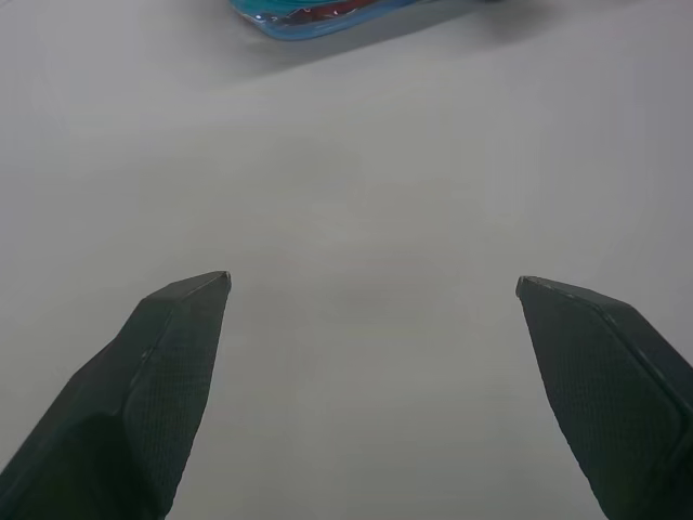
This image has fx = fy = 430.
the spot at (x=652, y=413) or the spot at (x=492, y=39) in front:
the spot at (x=652, y=413)
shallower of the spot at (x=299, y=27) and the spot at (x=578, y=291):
the spot at (x=578, y=291)
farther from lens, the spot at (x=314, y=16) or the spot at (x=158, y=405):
the spot at (x=314, y=16)
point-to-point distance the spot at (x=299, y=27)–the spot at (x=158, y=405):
208 millimetres
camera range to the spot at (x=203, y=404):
79 millimetres
